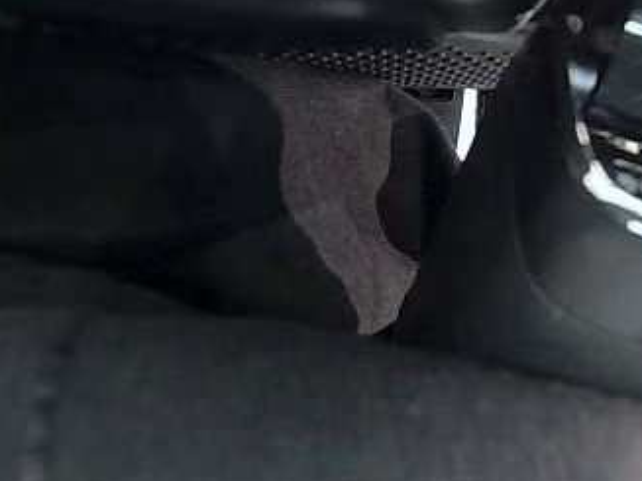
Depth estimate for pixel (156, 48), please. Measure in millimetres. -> 80 millimetres
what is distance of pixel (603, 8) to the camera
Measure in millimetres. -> 57 millimetres
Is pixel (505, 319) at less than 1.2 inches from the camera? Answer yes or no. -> No
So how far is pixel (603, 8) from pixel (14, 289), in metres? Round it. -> 0.07 metres
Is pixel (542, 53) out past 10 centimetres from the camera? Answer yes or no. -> No
